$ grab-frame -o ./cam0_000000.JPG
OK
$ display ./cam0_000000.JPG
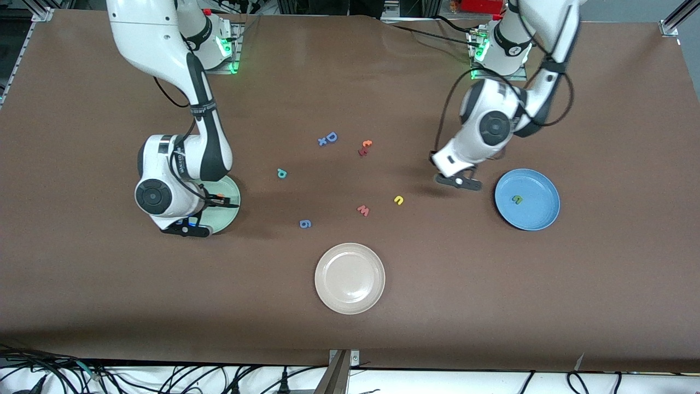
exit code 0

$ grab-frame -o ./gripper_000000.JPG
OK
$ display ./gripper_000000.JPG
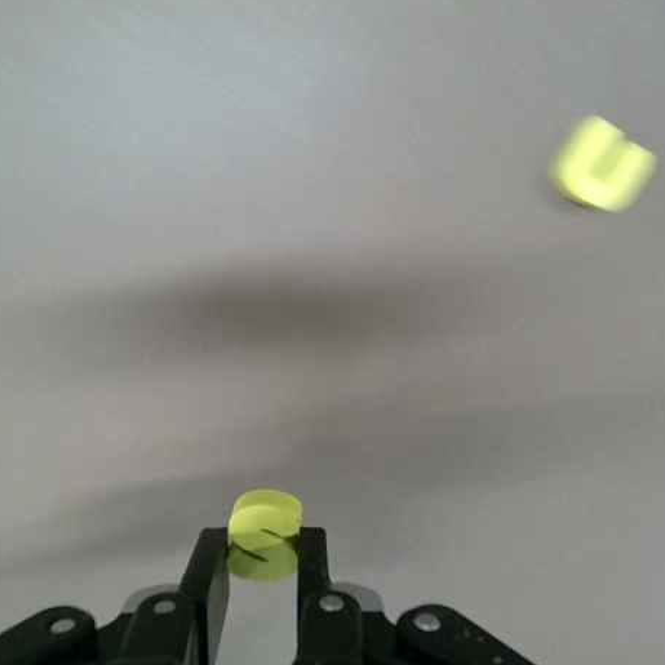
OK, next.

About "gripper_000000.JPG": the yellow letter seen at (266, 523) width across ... 1.8 cm
